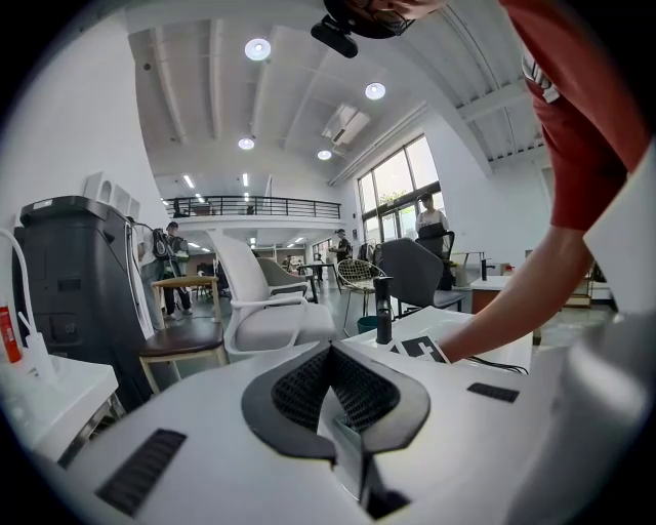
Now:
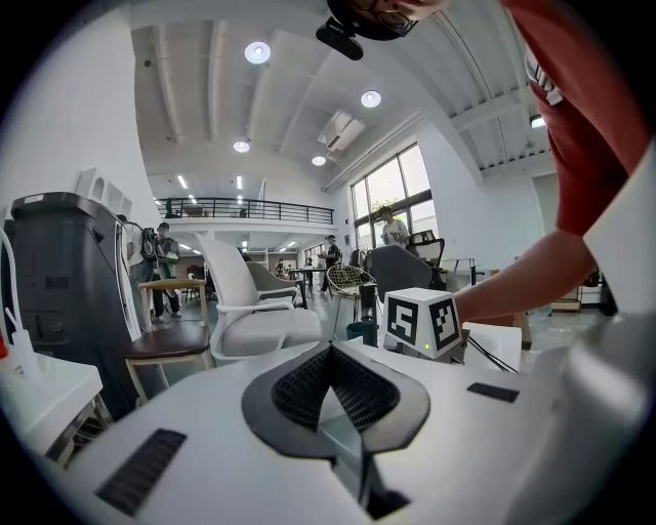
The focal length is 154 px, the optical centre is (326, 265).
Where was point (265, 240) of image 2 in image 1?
[273, 236]
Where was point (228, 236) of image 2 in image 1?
[236, 233]
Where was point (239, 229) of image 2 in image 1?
[247, 226]
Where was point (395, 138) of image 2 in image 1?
[401, 130]
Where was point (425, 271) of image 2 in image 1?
[436, 264]
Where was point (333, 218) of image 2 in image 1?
[341, 213]
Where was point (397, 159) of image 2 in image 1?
[404, 151]
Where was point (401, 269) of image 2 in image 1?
[411, 262]
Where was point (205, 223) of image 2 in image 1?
[213, 221]
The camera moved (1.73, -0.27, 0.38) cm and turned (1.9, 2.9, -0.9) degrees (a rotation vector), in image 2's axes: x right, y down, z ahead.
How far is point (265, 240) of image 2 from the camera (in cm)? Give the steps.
Same point in image 1: (273, 236)
Lens distortion: small
Corrected for the turn = (273, 236) rotated by (-1.9, -2.9, 0.9) degrees = (265, 240)
Disparity in x = 265 - 265 = 0 px, too small to triangulate
Estimated depth: about 626.8 cm
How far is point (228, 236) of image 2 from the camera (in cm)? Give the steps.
Same point in image 1: (236, 233)
Lens distortion: too large to triangulate
Estimated depth: about 530.1 cm
